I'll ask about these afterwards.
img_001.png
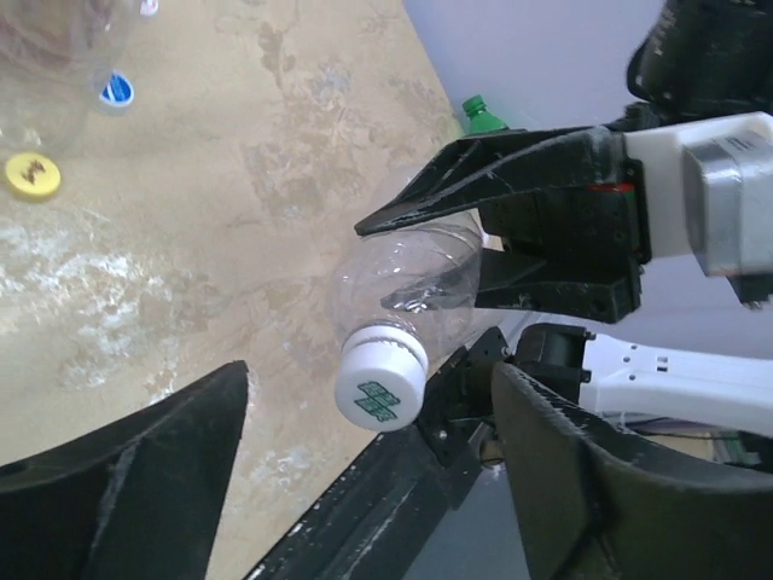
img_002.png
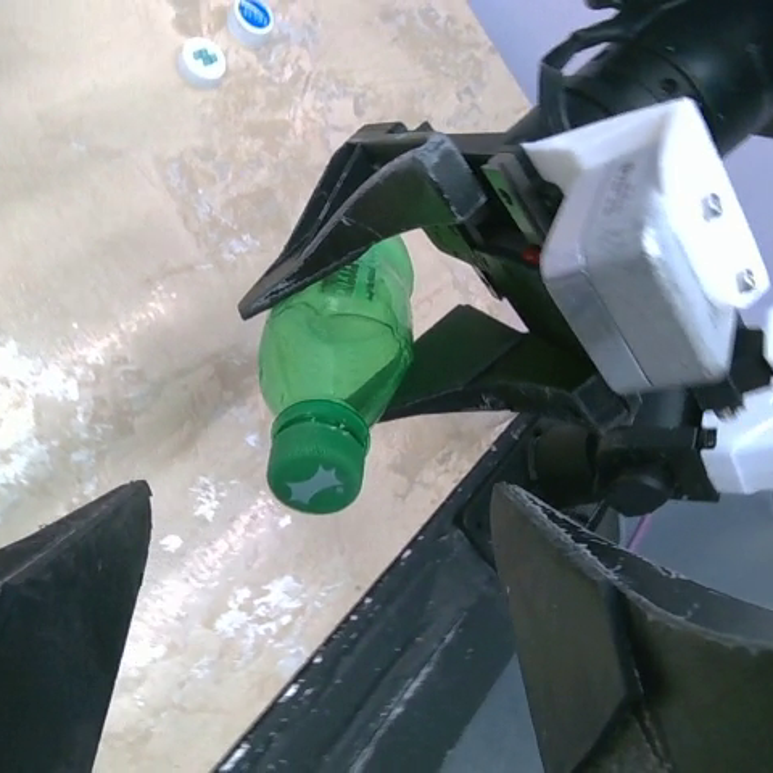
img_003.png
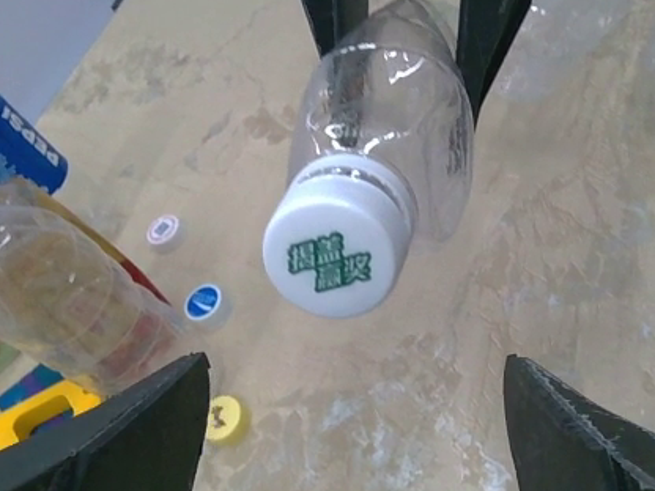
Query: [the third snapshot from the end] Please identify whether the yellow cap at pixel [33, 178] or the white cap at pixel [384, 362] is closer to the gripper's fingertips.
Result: the white cap
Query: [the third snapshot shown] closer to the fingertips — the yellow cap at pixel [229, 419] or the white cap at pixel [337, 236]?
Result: the white cap
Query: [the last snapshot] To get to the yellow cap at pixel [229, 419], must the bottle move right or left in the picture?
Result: left
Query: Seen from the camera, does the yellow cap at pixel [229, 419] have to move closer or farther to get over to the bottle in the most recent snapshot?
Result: closer
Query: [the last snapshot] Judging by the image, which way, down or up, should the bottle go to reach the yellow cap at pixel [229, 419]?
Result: down
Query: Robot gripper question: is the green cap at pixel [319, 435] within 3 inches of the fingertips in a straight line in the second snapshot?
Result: yes
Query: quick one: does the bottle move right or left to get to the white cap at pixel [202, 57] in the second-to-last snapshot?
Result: left
